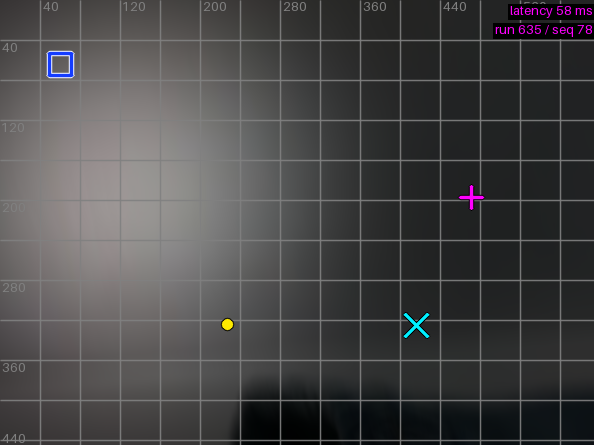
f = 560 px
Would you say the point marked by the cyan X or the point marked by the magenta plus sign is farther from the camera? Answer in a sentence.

The point marked by the cyan X is further.

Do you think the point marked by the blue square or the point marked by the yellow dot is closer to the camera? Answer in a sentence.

The point marked by the blue square is closer to the camera.

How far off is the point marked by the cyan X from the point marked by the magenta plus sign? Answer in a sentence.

That's roughly 11.6 centimetres.

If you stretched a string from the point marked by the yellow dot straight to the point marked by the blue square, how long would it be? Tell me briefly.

About 19.9 centimetres apart.

